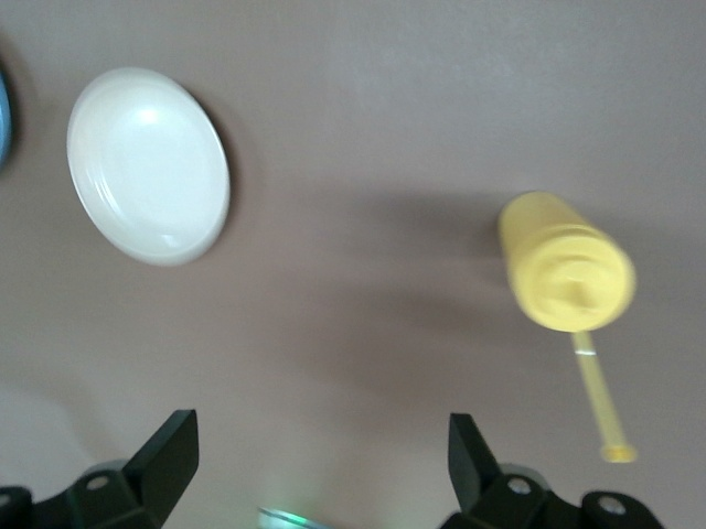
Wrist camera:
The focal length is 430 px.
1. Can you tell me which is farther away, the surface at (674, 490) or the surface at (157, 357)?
The surface at (157, 357).
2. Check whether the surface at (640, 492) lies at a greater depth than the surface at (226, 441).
Nope.
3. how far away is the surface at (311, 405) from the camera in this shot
0.529m.
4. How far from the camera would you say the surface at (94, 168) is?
0.491m.
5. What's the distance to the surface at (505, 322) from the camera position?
0.435m.
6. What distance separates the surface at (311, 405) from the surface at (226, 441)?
0.152m.
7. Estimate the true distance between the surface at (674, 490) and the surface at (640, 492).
0.031m.
